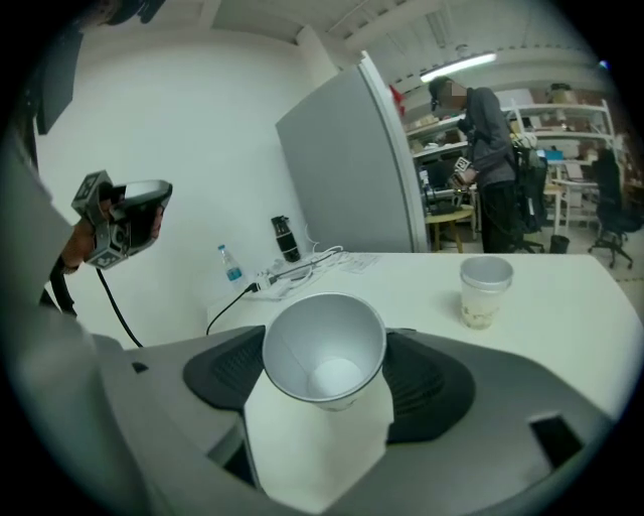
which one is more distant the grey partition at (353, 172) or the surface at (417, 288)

The grey partition at (353, 172).

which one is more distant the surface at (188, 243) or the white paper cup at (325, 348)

The surface at (188, 243).

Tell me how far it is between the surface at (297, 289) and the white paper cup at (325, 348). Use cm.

41.0 centimetres.

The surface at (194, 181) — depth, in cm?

53.7 centimetres.

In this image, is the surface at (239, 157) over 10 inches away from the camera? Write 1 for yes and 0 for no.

1

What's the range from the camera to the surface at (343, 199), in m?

0.634 metres.

